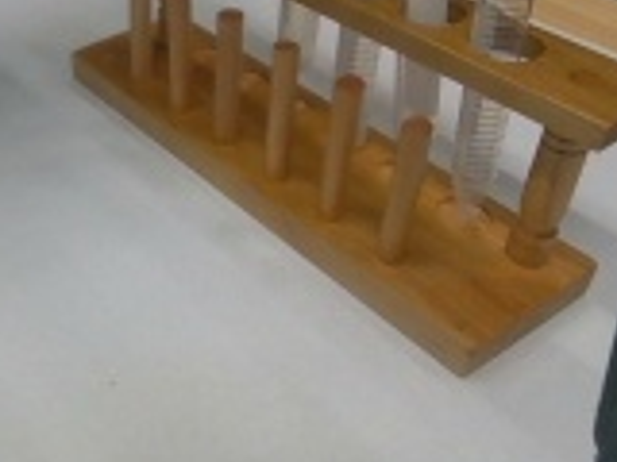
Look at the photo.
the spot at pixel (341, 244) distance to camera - 31.5 cm
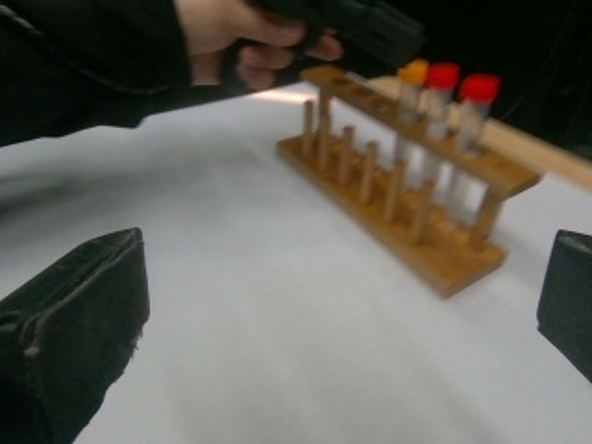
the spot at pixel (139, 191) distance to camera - 38.3 cm
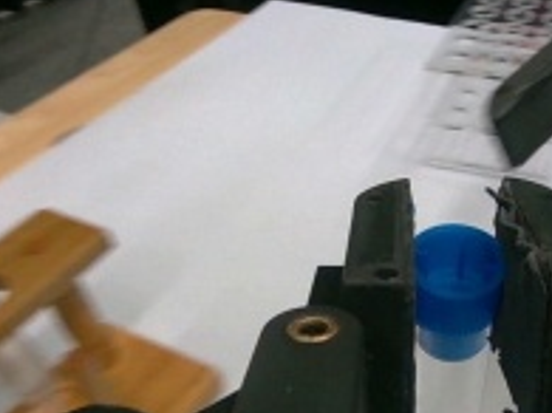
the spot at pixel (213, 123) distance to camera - 46.4 cm
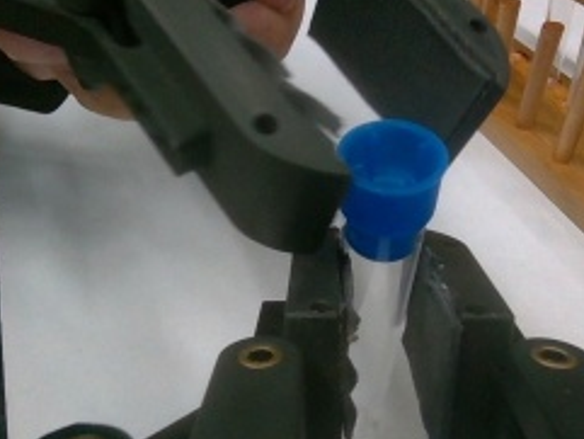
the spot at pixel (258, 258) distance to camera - 25.7 cm
